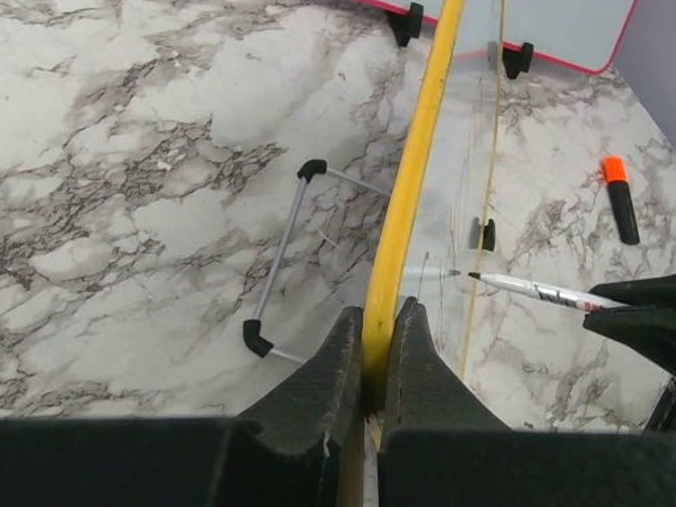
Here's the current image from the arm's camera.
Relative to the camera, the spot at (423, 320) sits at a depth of 13.0 centimetres.
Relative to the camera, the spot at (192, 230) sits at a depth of 37.6 centimetres.
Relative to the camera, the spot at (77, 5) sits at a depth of 40.2 centimetres.
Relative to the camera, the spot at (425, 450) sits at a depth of 3.3 centimetres.
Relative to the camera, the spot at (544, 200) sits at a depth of 55.7 centimetres.
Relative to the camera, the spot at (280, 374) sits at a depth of 36.6 centimetres.
